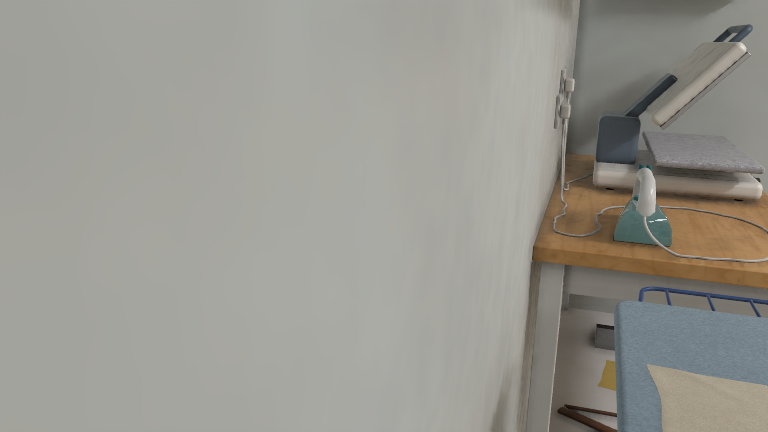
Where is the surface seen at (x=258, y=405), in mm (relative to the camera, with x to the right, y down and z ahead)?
(-44, 66, 236)

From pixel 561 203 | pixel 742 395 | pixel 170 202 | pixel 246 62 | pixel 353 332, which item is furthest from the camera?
pixel 561 203

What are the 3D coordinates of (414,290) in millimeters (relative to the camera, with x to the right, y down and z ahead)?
(20, 49, 443)

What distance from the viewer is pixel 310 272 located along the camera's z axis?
0.27m

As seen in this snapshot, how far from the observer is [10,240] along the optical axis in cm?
12.7

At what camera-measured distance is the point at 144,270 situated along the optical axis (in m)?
0.17

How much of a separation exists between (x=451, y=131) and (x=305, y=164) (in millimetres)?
267

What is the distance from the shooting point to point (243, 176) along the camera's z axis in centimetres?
20.9

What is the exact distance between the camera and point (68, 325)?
0.14 m

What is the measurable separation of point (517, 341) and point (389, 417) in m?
0.94

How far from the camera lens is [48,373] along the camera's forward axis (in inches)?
5.49

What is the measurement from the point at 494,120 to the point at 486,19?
13.6 cm

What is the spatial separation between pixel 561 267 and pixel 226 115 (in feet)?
4.30

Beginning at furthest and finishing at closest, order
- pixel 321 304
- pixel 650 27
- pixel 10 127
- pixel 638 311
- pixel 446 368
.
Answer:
pixel 650 27
pixel 638 311
pixel 446 368
pixel 321 304
pixel 10 127

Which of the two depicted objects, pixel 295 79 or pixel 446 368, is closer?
pixel 295 79

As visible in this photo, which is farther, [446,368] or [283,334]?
[446,368]

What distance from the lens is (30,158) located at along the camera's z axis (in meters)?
0.13

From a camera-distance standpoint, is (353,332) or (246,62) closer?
(246,62)

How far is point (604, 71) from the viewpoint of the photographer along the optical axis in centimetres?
251.4

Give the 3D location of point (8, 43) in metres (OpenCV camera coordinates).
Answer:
(-0.068, -0.031, 0.122)

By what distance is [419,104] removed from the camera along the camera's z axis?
0.41 m

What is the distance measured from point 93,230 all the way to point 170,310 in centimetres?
3.9

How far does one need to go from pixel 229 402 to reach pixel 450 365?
1.353ft
